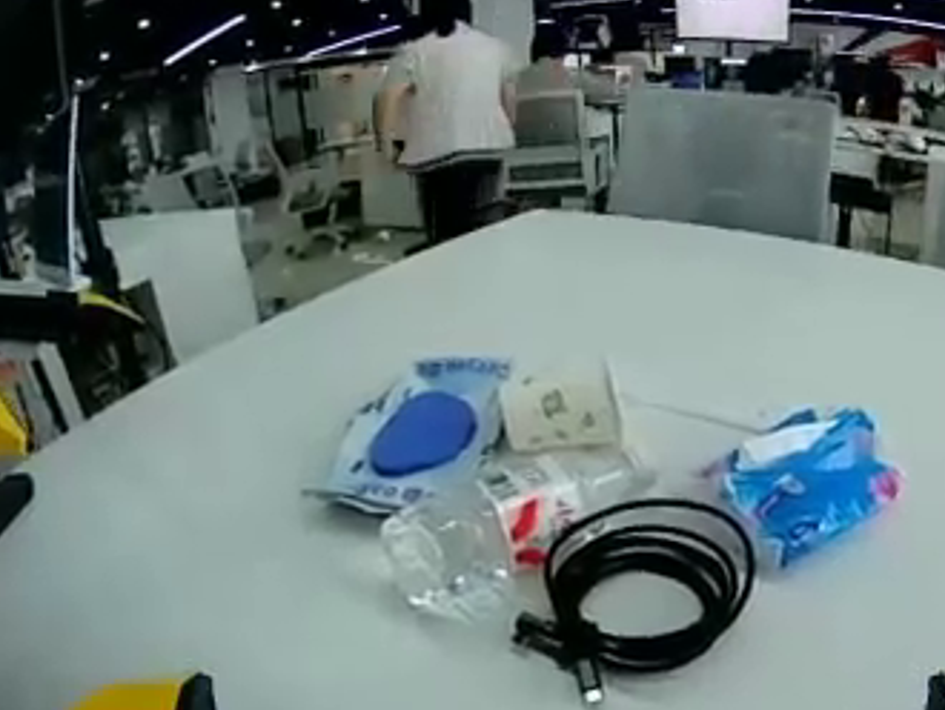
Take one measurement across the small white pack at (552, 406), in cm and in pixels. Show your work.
Real span ≈ 8.4 cm
Opposite edges: (502, 408), (617, 404)
Span in pixels = sqrt((617 - 502)^2 + (408 - 404)^2) = 115 px
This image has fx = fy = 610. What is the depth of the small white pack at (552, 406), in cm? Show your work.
Depth = focal length * real span / span in pixels = 610 * 8.4 / 115 = 44.6 cm
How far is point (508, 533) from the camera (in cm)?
34.0
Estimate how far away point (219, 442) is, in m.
0.53
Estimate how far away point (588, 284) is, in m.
0.82
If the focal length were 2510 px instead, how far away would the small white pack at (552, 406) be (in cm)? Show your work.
Depth = focal length * real span / span in pixels = 2510 * 8.4 / 115 = 183.3 cm
